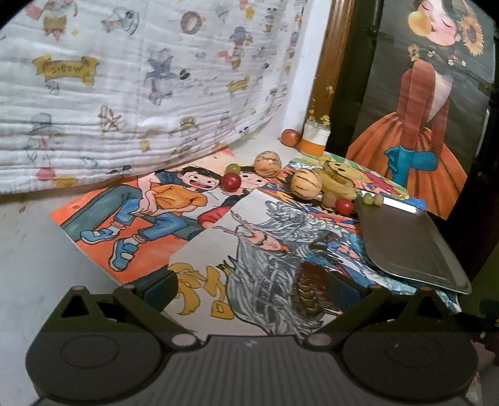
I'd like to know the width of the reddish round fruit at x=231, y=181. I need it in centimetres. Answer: About 3.0 centimetres
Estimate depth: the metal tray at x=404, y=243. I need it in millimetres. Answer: About 332 millimetres
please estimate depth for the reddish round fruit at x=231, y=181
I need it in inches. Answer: About 13.2 inches
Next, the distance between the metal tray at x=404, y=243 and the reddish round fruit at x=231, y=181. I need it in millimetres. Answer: About 307 millimetres
